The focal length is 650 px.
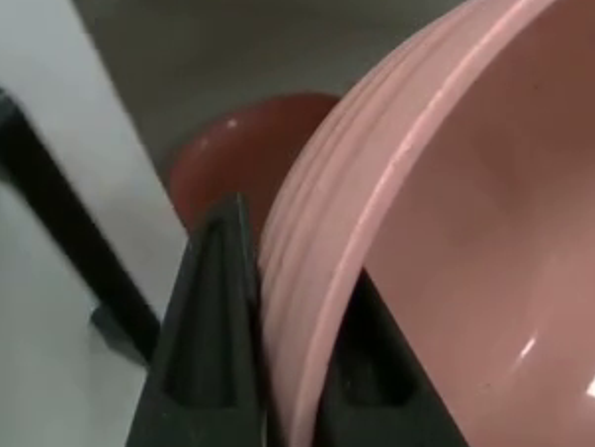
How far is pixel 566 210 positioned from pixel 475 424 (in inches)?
2.33

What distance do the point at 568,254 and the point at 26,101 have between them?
0.143 m

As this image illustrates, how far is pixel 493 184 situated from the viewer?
0.164 metres

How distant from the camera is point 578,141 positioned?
0.533ft

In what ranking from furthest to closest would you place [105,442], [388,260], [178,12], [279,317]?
[178,12] > [105,442] > [388,260] > [279,317]

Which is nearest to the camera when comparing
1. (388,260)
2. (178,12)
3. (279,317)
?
(279,317)

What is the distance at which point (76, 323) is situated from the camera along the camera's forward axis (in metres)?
0.188

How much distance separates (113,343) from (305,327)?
134 millimetres

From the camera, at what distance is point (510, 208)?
6.65 inches

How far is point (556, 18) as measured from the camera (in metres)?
0.135

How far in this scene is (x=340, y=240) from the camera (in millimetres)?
84

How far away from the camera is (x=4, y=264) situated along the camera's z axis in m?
0.163

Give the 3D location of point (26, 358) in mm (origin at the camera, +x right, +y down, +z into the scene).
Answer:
(-77, 38, 175)

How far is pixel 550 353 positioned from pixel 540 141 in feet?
0.186

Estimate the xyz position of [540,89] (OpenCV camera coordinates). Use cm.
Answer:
(5.2, -2.9, 15.0)

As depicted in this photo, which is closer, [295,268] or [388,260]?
[295,268]

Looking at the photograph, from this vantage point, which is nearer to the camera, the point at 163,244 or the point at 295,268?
the point at 295,268

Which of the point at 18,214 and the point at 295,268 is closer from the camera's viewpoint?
the point at 295,268

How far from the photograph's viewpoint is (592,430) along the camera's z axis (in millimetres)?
176

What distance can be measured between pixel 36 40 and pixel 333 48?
499 millimetres

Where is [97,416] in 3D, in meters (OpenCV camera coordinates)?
(-0.065, 0.063, 0.204)

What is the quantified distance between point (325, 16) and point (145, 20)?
9.70 inches

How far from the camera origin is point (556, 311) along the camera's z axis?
17.8cm
